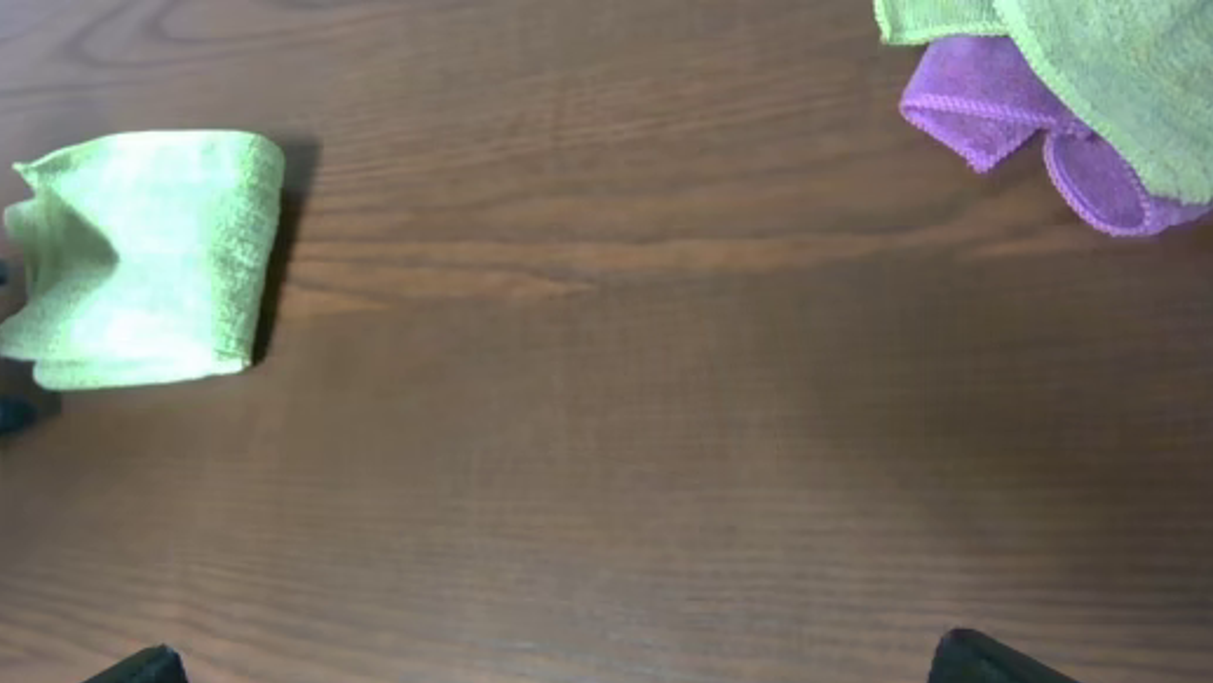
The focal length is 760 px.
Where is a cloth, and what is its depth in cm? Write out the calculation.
Location: (144, 226)
Edges: (136, 134), (136, 383)
Apparent span = 383 - 134 = 249 px
Actual span ≈ 13.1 cm
Distance from the camera = focal length × actual span / apparent span = 760 × 13.1 / 249 = 40.0 cm
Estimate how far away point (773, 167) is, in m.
0.32
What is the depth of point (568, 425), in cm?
31.1
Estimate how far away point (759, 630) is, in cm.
25.8
